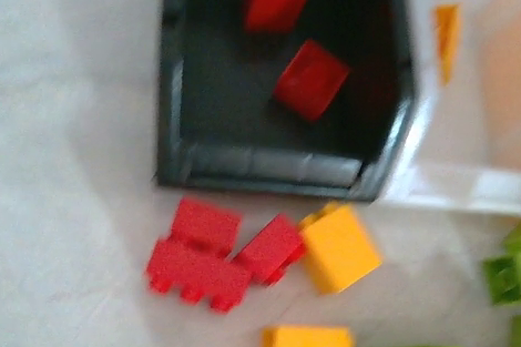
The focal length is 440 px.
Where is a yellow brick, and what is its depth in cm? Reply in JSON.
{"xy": [341, 256], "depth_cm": 23.1}
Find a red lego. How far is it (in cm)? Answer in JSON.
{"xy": [307, 88], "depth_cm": 25.4}
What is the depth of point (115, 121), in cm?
24.1
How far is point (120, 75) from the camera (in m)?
0.25
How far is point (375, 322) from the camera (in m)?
0.26
